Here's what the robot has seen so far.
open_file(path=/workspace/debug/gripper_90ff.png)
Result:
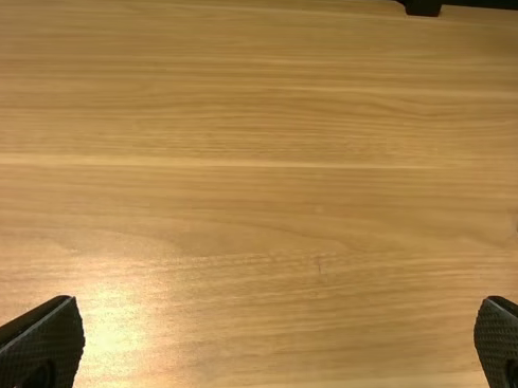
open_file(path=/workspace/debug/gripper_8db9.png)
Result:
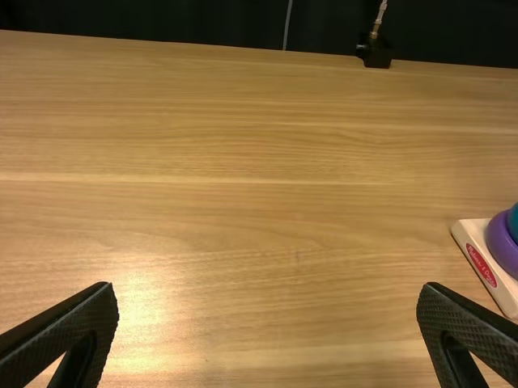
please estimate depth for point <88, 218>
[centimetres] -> roughly 25.8 centimeters
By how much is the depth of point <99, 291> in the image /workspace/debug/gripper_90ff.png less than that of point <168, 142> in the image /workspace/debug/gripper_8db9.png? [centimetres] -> 11.2 centimeters
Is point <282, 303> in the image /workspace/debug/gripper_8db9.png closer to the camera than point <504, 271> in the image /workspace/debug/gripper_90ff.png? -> yes
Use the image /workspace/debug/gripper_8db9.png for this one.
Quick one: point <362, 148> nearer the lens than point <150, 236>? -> no
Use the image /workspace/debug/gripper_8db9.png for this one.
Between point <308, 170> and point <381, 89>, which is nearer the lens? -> point <308, 170>
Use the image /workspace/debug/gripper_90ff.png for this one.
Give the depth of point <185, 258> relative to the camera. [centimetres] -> roughly 24.9 centimeters
